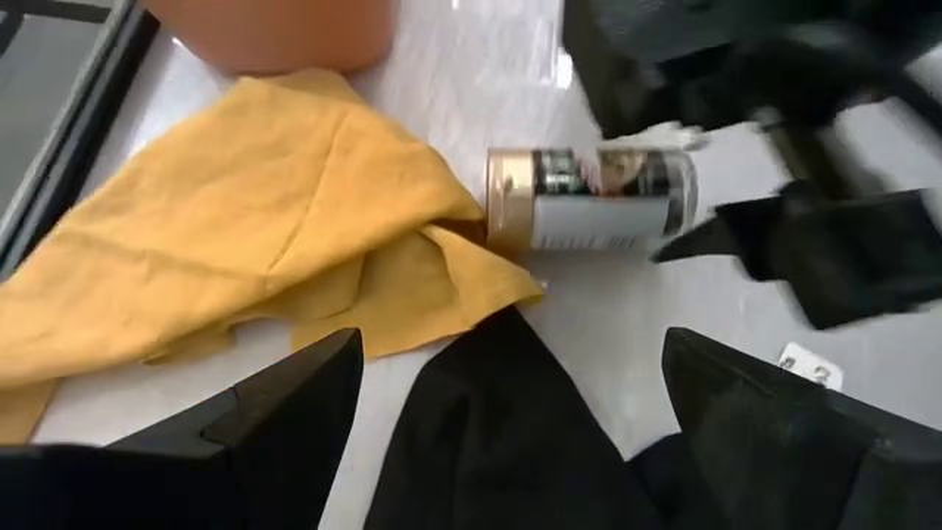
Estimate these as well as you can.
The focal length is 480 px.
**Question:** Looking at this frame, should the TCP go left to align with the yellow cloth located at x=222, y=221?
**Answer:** yes

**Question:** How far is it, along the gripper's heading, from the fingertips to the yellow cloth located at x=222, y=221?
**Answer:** 6.2 in in the pointing direction.

